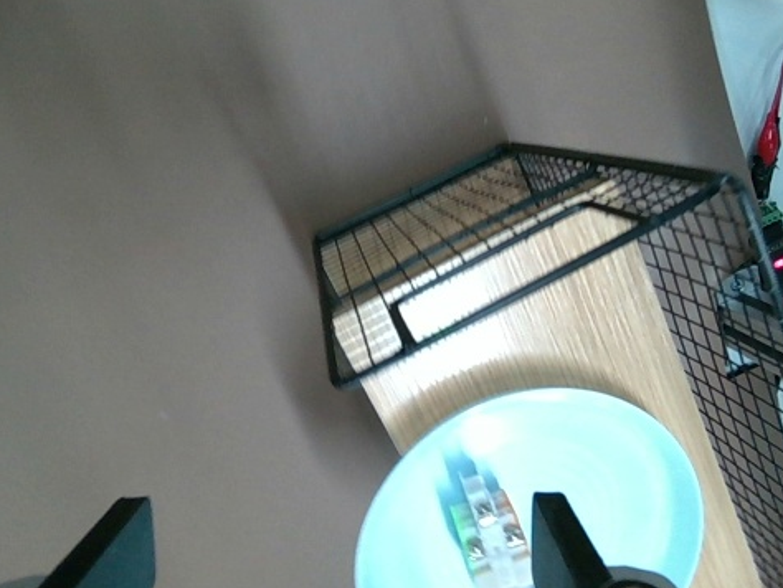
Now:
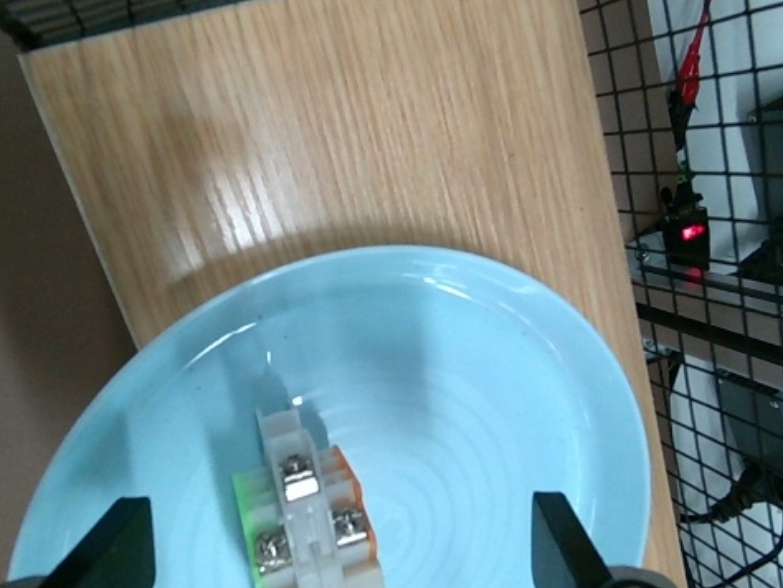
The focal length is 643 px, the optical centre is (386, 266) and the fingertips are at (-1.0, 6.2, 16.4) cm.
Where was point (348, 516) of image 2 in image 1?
[512, 532]
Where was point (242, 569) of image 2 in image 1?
[461, 557]
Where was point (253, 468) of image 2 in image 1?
[461, 503]
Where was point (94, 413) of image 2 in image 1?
[385, 491]
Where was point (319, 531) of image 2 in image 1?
[498, 540]
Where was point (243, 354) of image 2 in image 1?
[451, 449]
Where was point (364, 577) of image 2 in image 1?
[523, 562]
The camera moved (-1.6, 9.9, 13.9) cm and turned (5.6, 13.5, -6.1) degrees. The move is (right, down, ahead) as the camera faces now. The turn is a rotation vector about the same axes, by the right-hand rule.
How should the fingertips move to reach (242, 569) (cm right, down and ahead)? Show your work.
Match in image 1: (461, 557)
Lens distortion: small
Without the rotation = (461, 557) rotated by (-5.6, -13.5, 6.1) degrees = (272, 637)
Disparity in y = 637 − 569 = 68 px
Pixels from centre = 637 − 266 = 371 px
Depth = (focal length × move down − pixels from centre × move ahead) ÷ disparity = (643 × 9.9 − 371 × 13.9) ÷ 68 = (6365.7 − 5156.9) ÷ 68 = 1208.8 ÷ 68 = 17.8 cm
Right of the camera = (x − centre x) × depth ÷ focal length = (242 − 386) × 17.8 ÷ 643 = -4.0 cm
Down from the camera = (y − centre y) × depth ÷ focal length = (569 − 266) × 17.8 ÷ 643 = 8.4 cm
From the fingertips = (right, down, depth) − fingertips = (-4.0, 8.4, 17.8) − (-1.0, 6.2, 16.4) = (-3.0, 2.2, 1.4) cm
Would closing now pinch that exact spot? no
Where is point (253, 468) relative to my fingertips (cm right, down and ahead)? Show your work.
Match in image 1: (461, 503)
Lens distortion: small
Without the rotation = (461, 503) rotated by (-5.6, -13.5, 6.1) degrees = (278, 578)
Disparity in y = 578 − 468 = 110 px
Pixels from centre = 578 − 266 = 312 px
Depth = (focal length × move down − pixels from centre × move ahead) ÷ disparity = (643 × 9.9 − 312 × 13.9) ÷ 110 = (6365.7 − 4336.8) ÷ 110 = 2028.9 ÷ 110 = 18.4 cm
Right of the camera = (x − centre x) × depth ÷ focal length = (253 − 386) × 18.4 ÷ 643 = -3.8 cm
Down from the camera = (y − centre y) × depth ÷ focal length = (468 − 266) × 18.4 ÷ 643 = 5.8 cm
From the fingertips = (right, down, depth) − fingertips = (-3.8, 5.8, 18.4) − (-1.0, 6.2, 16.4) = (-2.8, -0.4, 2.0) cm
Would closing now pinch that exact spot? no
